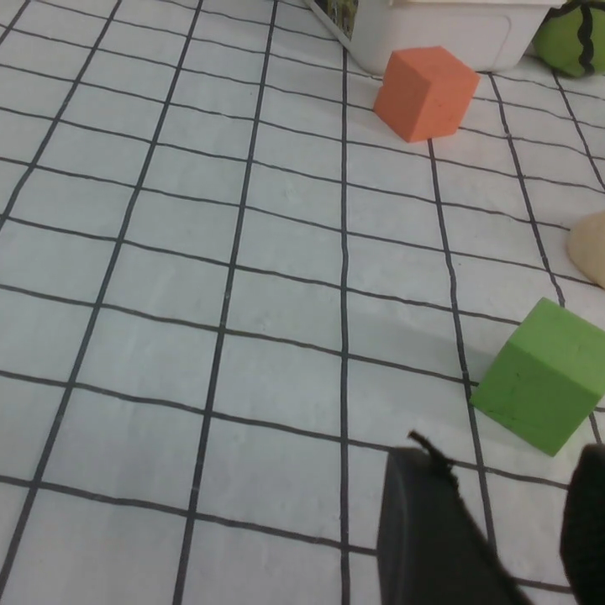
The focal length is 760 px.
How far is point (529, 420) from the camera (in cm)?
27.4
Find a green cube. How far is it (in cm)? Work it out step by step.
Pixel: (547, 381)
Edges: (513, 431), (586, 321)
Span in pixels = √((586 − 513)² + (431 − 321)²) = 132 px
True span ≈ 4.8 cm
Depth = focal length × true span / span in pixels = 760 × 4.8 / 132 = 27.6 cm
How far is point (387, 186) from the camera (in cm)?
39.3
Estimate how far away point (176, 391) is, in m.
0.271
